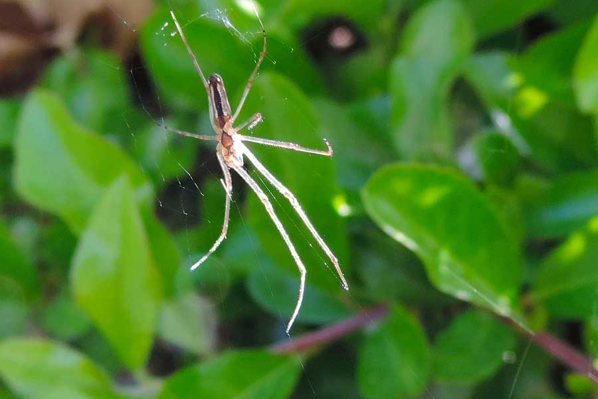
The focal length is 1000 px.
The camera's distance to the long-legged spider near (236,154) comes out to 0.13 m.
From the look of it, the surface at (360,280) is 0.13 m from the camera.
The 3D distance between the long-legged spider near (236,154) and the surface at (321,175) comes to 0.02 m.
